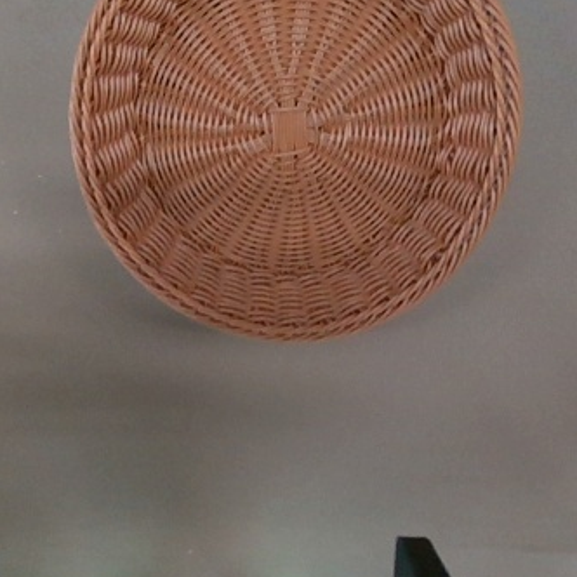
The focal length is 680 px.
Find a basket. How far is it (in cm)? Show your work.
Location: (294, 112)
Edges: (72, 122), (518, 122)
Size in pixels = 518 - 72 = 446 px
Physical size ≈ 28.7 cm
Distance = focal length * physical size / size in pixels = 680 * 28.7 / 446 = 43.8 cm
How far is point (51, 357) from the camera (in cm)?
57.2
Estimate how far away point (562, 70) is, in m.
0.468
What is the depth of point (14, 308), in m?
0.555
